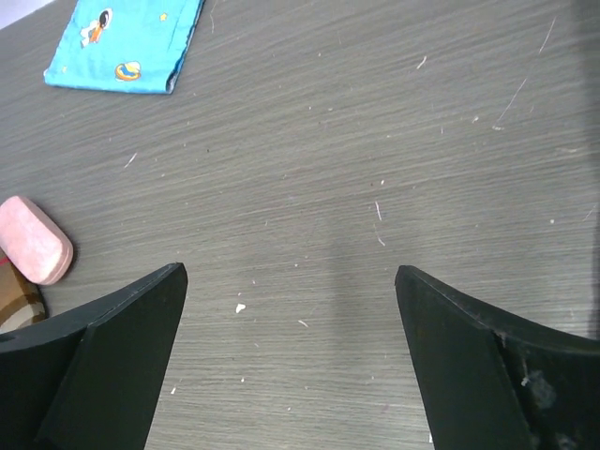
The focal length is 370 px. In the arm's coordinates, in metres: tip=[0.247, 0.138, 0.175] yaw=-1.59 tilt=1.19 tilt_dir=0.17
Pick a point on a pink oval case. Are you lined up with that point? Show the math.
Pink oval case: pixel (34, 244)
Spot straight below the gripper: (379, 302)
Offset right in the image ≈ -0.399 m
Offset up in the image ≈ 0.078 m
Image right, in the arm's axes = (cos(yaw), sin(yaw)) = (cos(-1.59), sin(-1.59)) = (-0.019, -1.000)
Image up, in the arm's axes = (-sin(yaw), cos(yaw)) = (1.000, -0.019)
Move = offset right × image right + offset up × image up = -0.399 × (-0.019, -1.000) + 0.078 × (1.000, -0.019) = (0.086, 0.398) m
Target = tip + move = (0.247, 0.138) + (0.086, 0.398) = (0.333, 0.536) m
Distance to move = √(0.086² + 0.398²) = 0.407 m
Lined up (within 0.02 m)? 0.407 ≥ 0.02, so no
